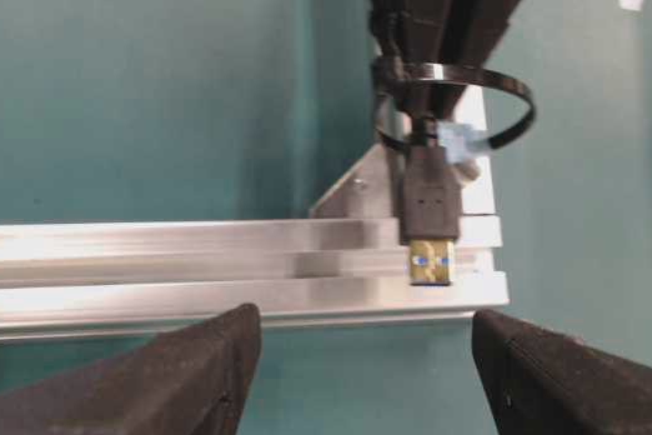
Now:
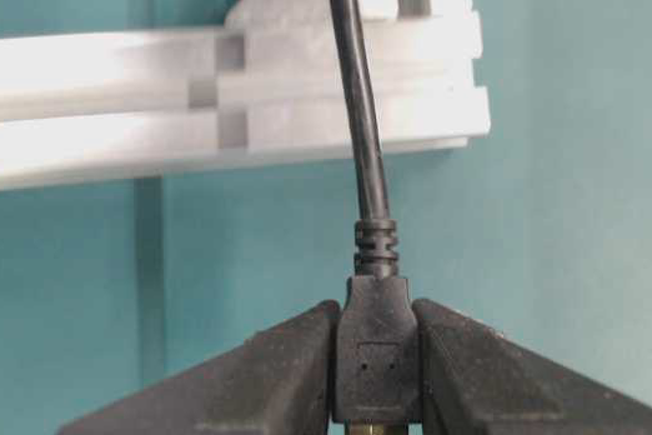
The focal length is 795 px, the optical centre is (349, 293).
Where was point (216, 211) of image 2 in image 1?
[285, 362]
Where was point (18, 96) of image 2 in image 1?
[148, 261]
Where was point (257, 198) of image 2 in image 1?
[318, 353]
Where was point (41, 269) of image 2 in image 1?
hidden
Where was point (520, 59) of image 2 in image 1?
[527, 254]
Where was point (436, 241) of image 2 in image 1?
[462, 395]
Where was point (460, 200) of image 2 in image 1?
hidden
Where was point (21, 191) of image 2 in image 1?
[130, 339]
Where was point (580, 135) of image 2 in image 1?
[576, 314]
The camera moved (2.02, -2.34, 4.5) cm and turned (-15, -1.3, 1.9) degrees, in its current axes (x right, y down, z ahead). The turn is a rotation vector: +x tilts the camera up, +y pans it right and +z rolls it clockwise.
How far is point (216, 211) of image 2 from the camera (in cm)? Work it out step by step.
Match in image 1: (285, 362)
Lens distortion: small
Without the rotation = (285, 362) rotated by (15, 1.3, -1.9) degrees = (301, 154)
Disparity in x = 301 - 216 = 85 px
Pixels from centre = 301 - 349 = -48 px
Depth = (focal length × move right - pixels from centre × move ahead) / disparity = (795 × 2.02 - (-48) × 4.5) / 85 = (1605.9 - (-216)) / 85 = 1821.9 / 85 = 21.4 cm
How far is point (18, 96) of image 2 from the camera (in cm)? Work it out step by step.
Match in image 1: (148, 261)
Lens distortion: small
Without the rotation = (148, 261) rotated by (15, 1.3, -1.9) degrees = (154, 53)
Disparity in x = 154 - 18 = 136 px
Pixels from centre = 154 - 349 = -195 px
Depth = (focal length × move right - pixels from centre × move ahead) / disparity = (795 × 2.02 - (-195) × 4.5) / 136 = (1605.9 - (-877.5)) / 136 = 2483.4 / 136 = 18.3 cm
